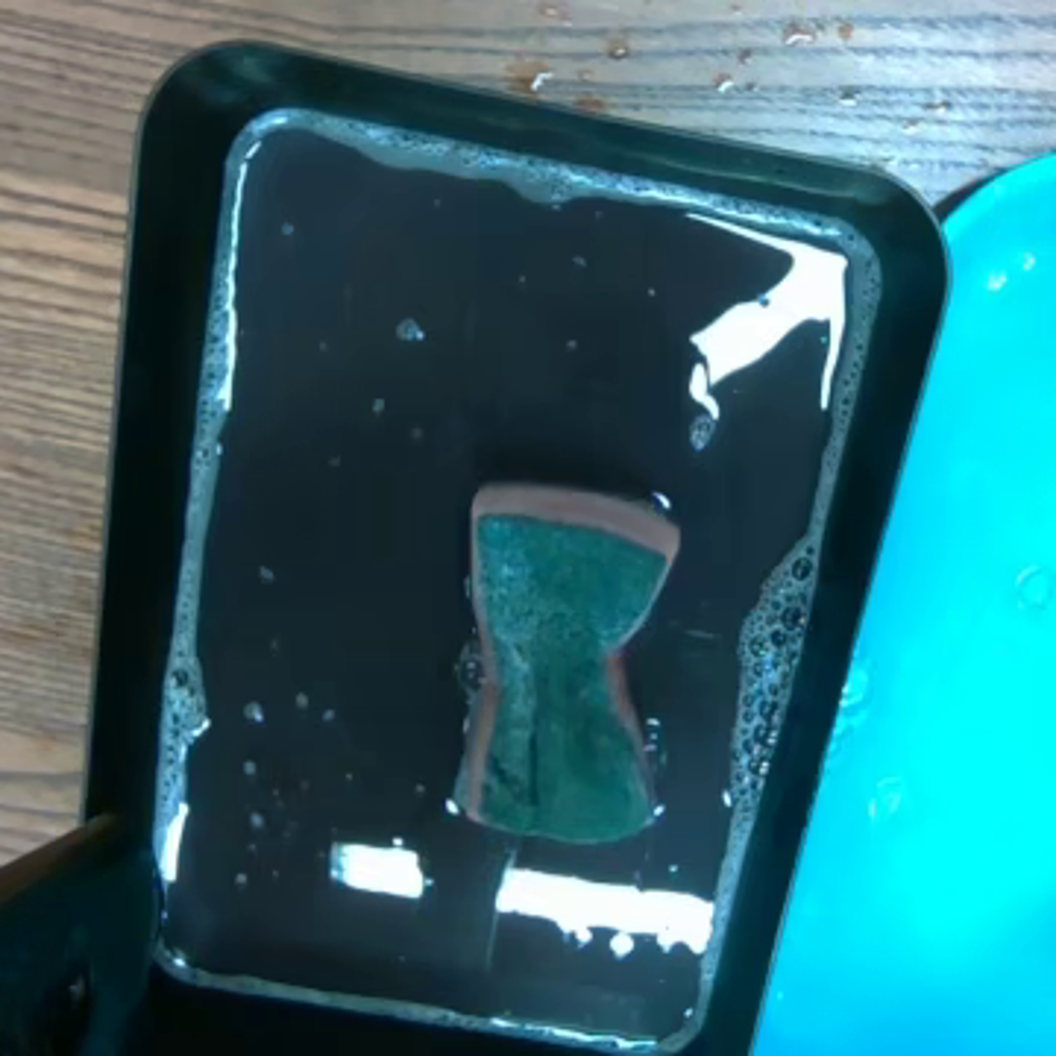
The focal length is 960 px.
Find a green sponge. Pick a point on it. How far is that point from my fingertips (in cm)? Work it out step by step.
Where the fingertips would meet: at (612, 868), depth: about 9.5 cm
Green sponge: at (564, 673), depth: about 25.2 cm
Forward = object depth - fingertip depth = 25.2 - 9.5 = 15.7 cm
Right of the fingertips: about -1.4 cm
Down from the fingertips: about 0.4 cm
Straight-line distance = sqrt(forward^2 + right^2 + down^2) = sqrt(15.7^2 + (-1.4)^2 + 0.4^2) = 15.8 cm
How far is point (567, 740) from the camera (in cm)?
25.5
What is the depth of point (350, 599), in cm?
26.9
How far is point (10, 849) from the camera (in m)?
0.291
